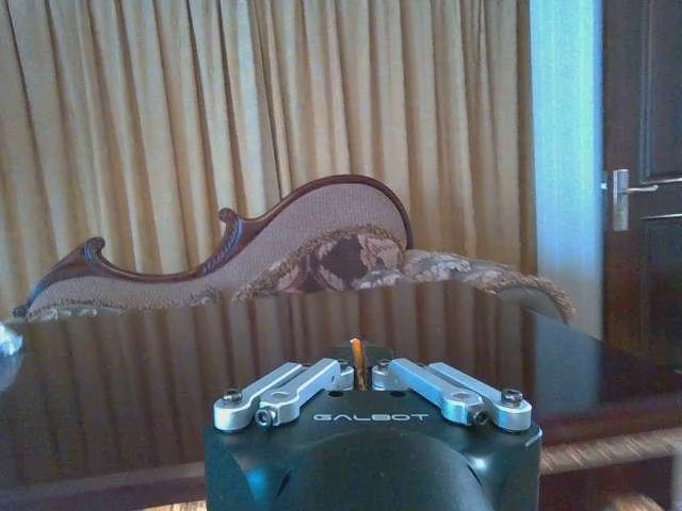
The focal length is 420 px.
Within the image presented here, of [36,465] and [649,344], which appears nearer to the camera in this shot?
[36,465]

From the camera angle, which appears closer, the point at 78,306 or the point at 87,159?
the point at 78,306

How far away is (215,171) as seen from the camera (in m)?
2.26

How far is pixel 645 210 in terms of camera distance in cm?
159.4

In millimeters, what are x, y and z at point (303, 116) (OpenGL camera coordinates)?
(-187, 797, -2340)

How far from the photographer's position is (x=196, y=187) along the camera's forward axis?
2.26m

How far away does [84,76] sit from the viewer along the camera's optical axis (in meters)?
2.13

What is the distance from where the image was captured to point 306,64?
231.4 centimetres

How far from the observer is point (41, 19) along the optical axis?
2.09 metres

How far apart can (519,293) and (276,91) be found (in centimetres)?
176.2

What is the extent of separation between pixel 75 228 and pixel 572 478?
2512 mm

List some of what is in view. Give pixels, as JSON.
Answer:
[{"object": "small orange scrap", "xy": [357, 355]}]

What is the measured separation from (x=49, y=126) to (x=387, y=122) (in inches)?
70.90

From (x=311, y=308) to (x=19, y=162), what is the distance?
2308 mm

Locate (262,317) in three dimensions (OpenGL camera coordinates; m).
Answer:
(-0.099, -0.080, -0.560)

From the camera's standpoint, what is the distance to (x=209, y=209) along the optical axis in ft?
7.51

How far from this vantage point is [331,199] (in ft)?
5.97

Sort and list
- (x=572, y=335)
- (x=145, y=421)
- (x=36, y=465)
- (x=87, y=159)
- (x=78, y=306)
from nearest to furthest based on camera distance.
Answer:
1. (x=36, y=465)
2. (x=145, y=421)
3. (x=572, y=335)
4. (x=78, y=306)
5. (x=87, y=159)
